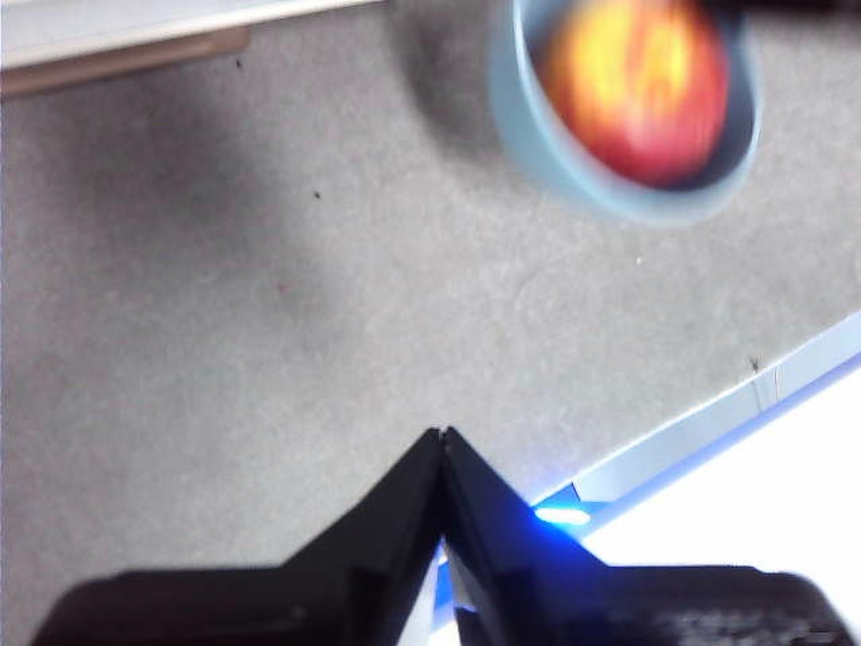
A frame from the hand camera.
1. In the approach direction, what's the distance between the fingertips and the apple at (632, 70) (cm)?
20.5 centimeters
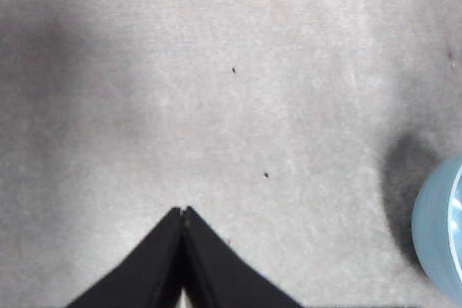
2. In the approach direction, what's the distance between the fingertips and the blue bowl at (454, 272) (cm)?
11.1 centimeters
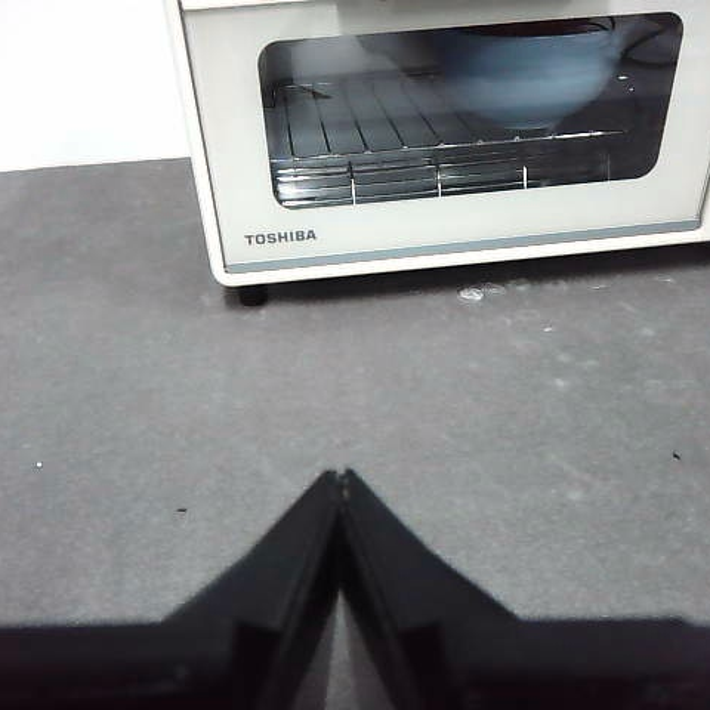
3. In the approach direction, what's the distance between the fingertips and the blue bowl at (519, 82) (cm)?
28.1 centimeters
